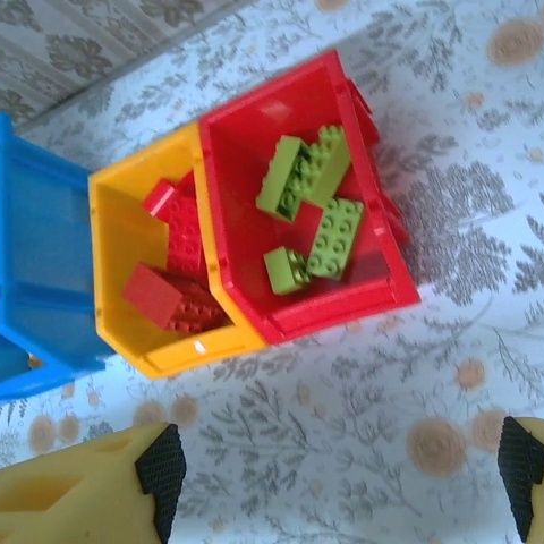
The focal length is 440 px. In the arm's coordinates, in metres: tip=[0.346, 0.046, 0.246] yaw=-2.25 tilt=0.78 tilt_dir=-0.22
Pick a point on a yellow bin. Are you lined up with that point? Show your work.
Yellow bin: pixel (129, 237)
Spot straight below the gripper: (475, 398)
Offset right in the picture ≈ -0.277 m
Offset up in the picture ≈ 0.140 m
Picture right, in the arm's axes = (cos(yaw), sin(yaw)) = (cos(-2.25), sin(-2.25)) = (-0.628, -0.778)
Picture up, in the arm's axes = (-sin(yaw), cos(yaw)) = (0.778, -0.628)
Move = offset right · picture right + offset up · picture up = -0.277 · (-0.628, -0.778) + 0.140 · (0.778, -0.628) = (0.283, 0.128) m
New position = tip + move = (0.346, 0.046) + (0.283, 0.128) = (0.629, 0.174) m
Distance to move = √(0.283² + 0.128²) = 0.311 m
Lined up (within 0.02 m)? 0.311 ≥ 0.02, so no
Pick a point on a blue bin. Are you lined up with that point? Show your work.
Blue bin: pixel (26, 187)
Spot straight below the gripper: (475, 398)
Offset right in the picture ≈ -0.361 m
Offset up in the picture ≈ 0.187 m
Picture right, in the arm's axes = (cos(yaw), sin(yaw)) = (cos(-2.25), sin(-2.25)) = (-0.628, -0.778)
Picture up, in the arm's axes = (-sin(yaw), cos(yaw)) = (0.778, -0.628)
Move = offset right · picture right + offset up · picture up = -0.361 · (-0.628, -0.778) + 0.187 · (0.778, -0.628) = (0.372, 0.163) m
New position = tip + move = (0.346, 0.046) + (0.372, 0.163) = (0.718, 0.209) m
Distance to move = √(0.372² + 0.163²) = 0.406 m
Lined up (within 0.02 m)? 0.406 ≥ 0.02, so no
